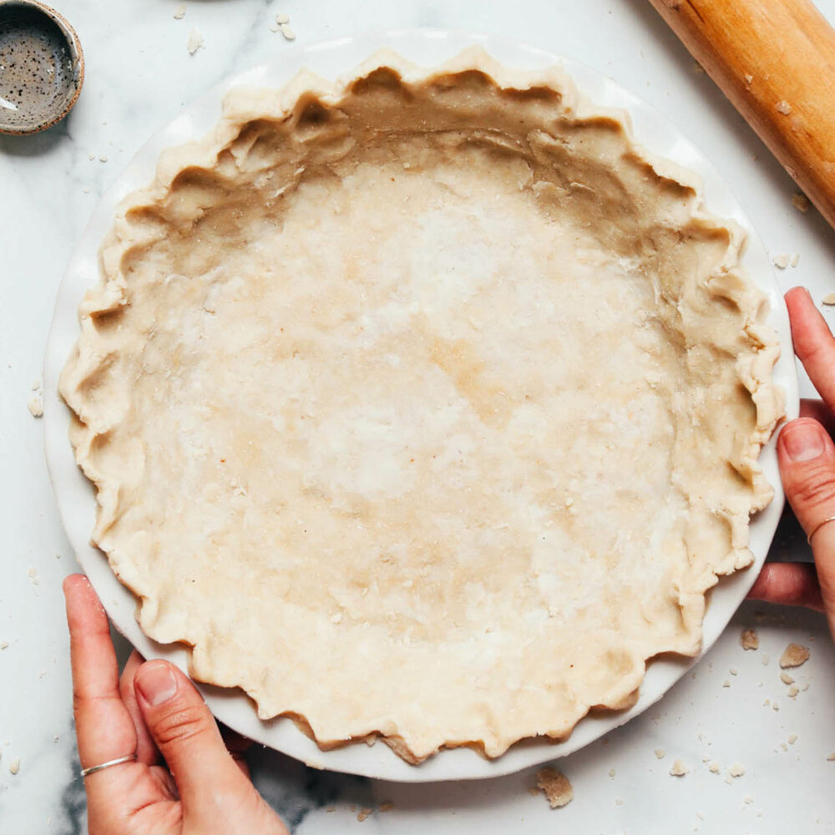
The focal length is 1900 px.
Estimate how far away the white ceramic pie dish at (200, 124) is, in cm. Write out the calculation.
Opposite edges: (42, 402), (800, 402)
Physical size ≈ 28.6 cm
Size in the image = 800 − 42 = 758 px
Distance = focal length × physical size ÷ size in the image = 1900 × 28.6 ÷ 758 = 71.7 cm
